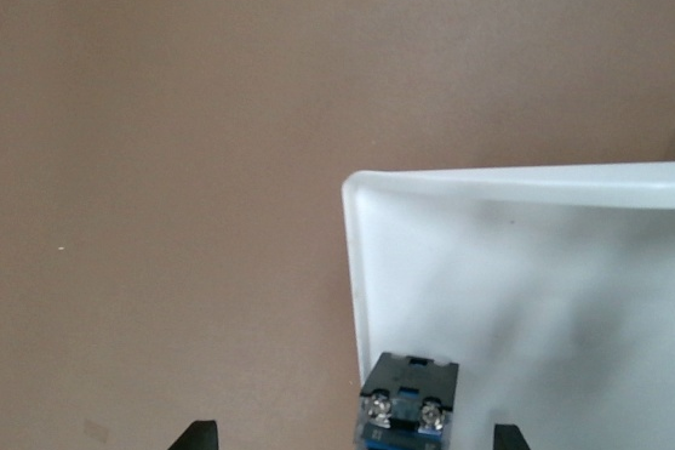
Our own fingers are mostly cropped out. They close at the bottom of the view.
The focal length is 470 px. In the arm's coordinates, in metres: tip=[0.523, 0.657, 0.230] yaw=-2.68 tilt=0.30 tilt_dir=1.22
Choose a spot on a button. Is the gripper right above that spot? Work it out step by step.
Button: at (406, 438)
Where the gripper would land: (361, 431)
Offset right in the image: about 0.015 m
Offset up in the image: about -0.003 m
Image right, in the arm's axes = (cos(yaw), sin(yaw)) = (cos(-2.68), sin(-2.68)) = (-0.895, -0.445)
Image up, in the arm's axes = (-sin(yaw), cos(yaw)) = (0.445, -0.895)
Move = offset right * image right + offset up * image up = 0.015 * (-0.895, -0.445) + (-0.003) * (0.445, -0.895) = (-0.015, -0.004) m
Target = tip + move = (0.523, 0.657) + (-0.015, -0.004) = (0.508, 0.653) m
Distance to move = sqrt((-0.015)^2 + (-0.004)^2) = 0.016 m
Lined up (within 0.02 m)? 0.016 < 0.02, so yes
